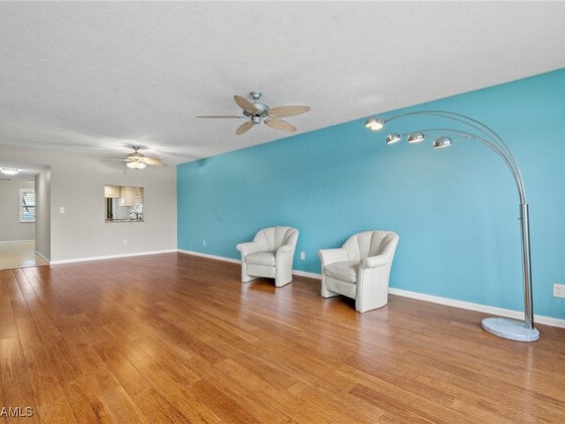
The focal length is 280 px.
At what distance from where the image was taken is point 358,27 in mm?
2183

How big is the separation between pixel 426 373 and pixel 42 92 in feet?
15.5

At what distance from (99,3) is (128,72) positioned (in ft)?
3.24

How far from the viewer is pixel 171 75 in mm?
2903

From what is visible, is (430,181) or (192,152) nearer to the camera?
(430,181)

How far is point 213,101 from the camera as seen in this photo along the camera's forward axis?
140 inches

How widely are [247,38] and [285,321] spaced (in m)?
2.68

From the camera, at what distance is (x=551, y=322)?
285cm

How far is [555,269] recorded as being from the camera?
285 cm

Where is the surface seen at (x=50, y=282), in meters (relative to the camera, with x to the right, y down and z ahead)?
(-3.88, 1.17, 4.77)

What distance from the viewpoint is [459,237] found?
342 centimetres

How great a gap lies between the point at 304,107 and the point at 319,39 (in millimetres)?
692

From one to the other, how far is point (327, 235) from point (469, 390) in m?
3.03

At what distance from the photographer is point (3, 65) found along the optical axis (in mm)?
2663

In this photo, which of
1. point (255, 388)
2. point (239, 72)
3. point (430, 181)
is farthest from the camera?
point (430, 181)

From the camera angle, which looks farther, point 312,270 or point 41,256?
point 41,256

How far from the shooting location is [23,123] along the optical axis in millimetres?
4400

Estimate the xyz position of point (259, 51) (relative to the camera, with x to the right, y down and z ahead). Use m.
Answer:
(-0.20, -1.39, 2.47)

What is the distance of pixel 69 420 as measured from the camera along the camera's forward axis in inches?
62.6

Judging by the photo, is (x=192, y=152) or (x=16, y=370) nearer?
(x=16, y=370)

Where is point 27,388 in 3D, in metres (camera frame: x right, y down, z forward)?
(-1.68, 1.17, 1.88)

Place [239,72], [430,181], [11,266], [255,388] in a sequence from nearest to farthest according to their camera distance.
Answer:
[255,388] < [239,72] < [430,181] < [11,266]

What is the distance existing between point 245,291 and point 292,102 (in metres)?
2.71
